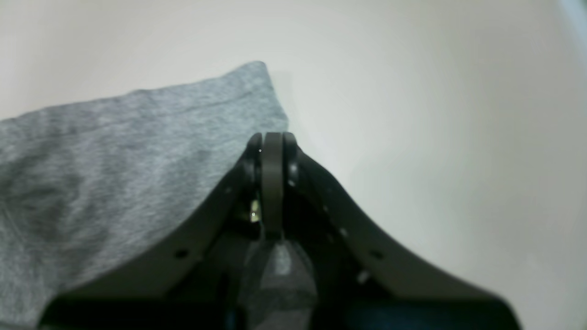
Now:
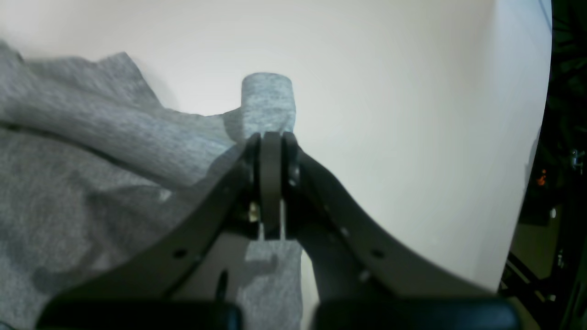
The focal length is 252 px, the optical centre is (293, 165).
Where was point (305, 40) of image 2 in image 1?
[298, 92]
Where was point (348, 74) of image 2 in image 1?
[375, 116]
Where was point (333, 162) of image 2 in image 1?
hidden
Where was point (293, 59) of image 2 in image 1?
[286, 122]
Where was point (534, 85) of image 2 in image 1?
out of view
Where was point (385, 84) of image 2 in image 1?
[441, 113]
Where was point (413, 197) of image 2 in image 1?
[564, 284]
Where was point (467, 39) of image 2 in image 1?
[548, 13]
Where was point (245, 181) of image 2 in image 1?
on the gripper
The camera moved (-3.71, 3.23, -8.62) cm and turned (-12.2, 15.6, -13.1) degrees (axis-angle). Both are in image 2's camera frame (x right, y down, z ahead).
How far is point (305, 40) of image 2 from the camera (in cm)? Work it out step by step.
Match in image 1: (298, 92)
Lens distortion: small
Without the rotation = (298, 92) rotated by (12.2, -15.6, 13.1) degrees = (251, 22)
Parallax in x = 251 - 305 = -54 px
Pixels from centre = 251 - 293 = -42 px
Depth = (focal length · move right - pixels from centre · move ahead) / parallax = (252 · (-3.71) - (-42) · (-8.62)) / (-54) = (-934.92 - 362.04) / (-54) = -1296.96 / (-54) = 24.0 cm
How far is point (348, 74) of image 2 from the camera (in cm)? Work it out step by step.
Match in image 1: (375, 116)
Lens distortion: small
Without the rotation = (375, 116) rotated by (12.2, -15.6, 13.1) degrees = (322, 74)
Parallax in x = 322 - 348 = -26 px
Pixels from centre = 322 - 293 = 29 px
Depth = (focal length · move right - pixels from centre · move ahead) / parallax = (252 · (-3.71) - 29 · (-8.62)) / (-26) = (-934.92 - (-249.98)) / (-26) = -684.94 / (-26) = 26.3 cm
